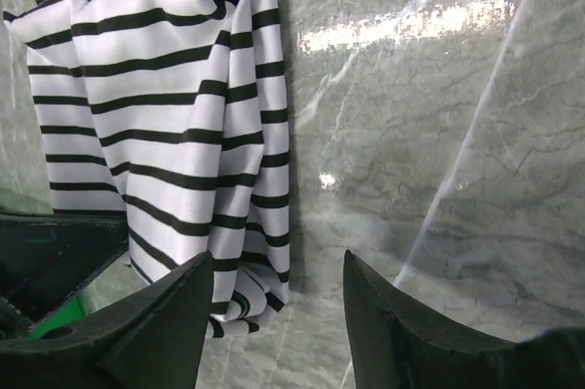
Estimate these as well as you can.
State the lateral offset of the cloth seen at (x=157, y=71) with respect to the gripper tips.
Options: right by 5.5 cm | left by 5.5 cm
left by 5.5 cm
Does the TCP fall short of the cloth after 4 cm along its heading?
Options: Yes | No
Yes
